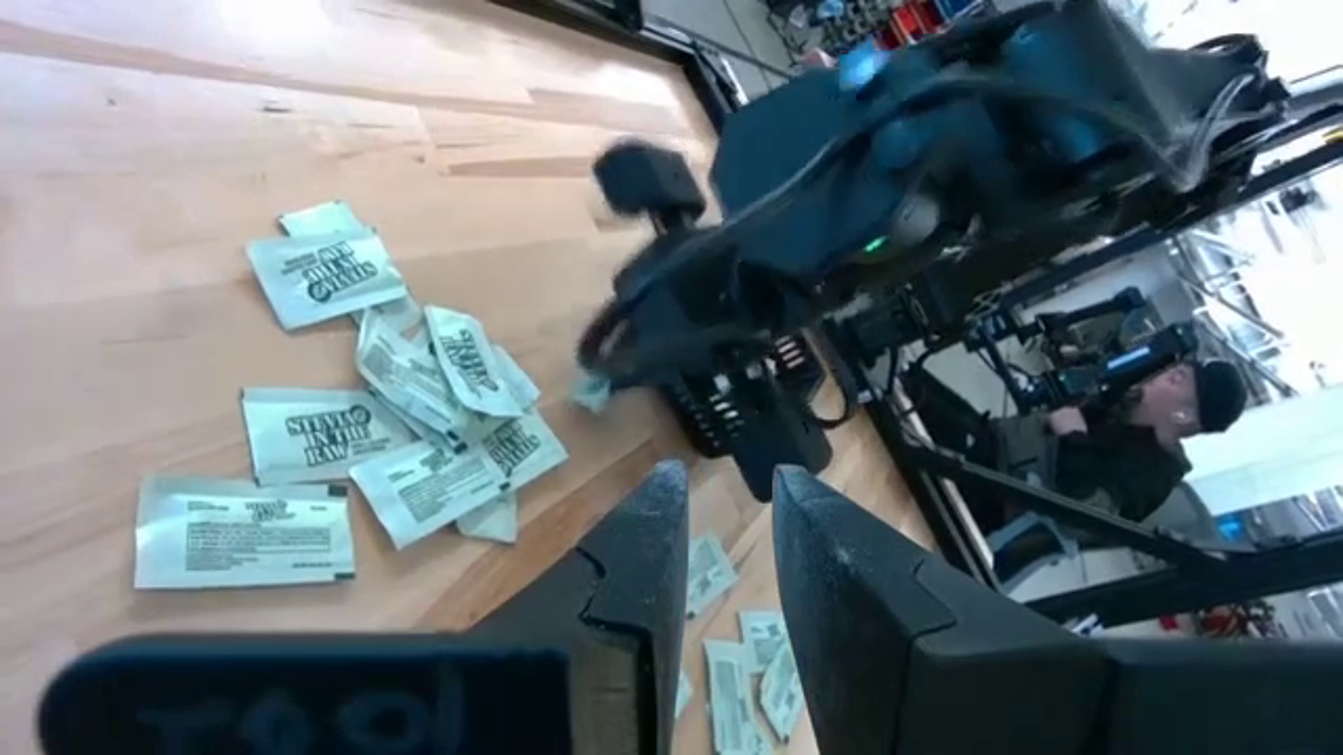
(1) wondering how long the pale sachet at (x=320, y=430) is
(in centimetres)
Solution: 6.0 cm
